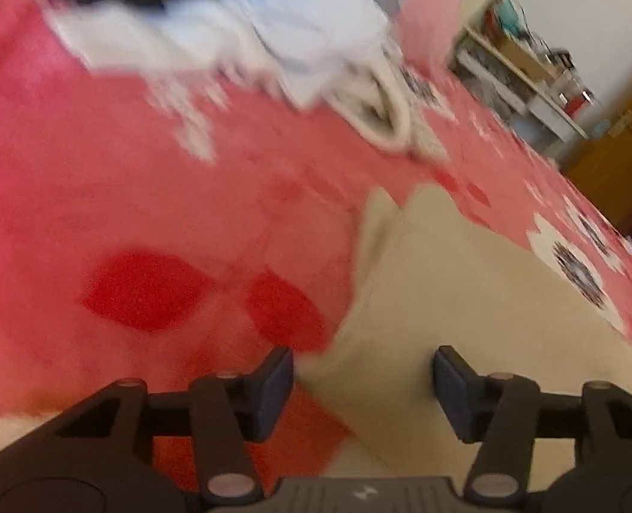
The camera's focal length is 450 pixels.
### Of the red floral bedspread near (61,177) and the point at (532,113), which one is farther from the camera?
The point at (532,113)

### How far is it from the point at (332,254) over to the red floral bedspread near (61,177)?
159 millimetres

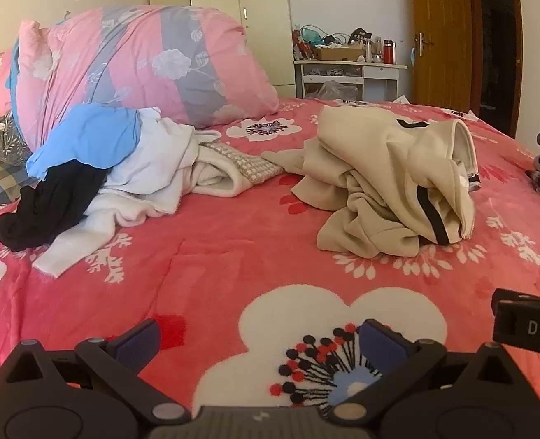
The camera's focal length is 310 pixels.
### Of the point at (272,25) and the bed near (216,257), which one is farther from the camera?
The point at (272,25)

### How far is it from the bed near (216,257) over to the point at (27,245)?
354 millimetres

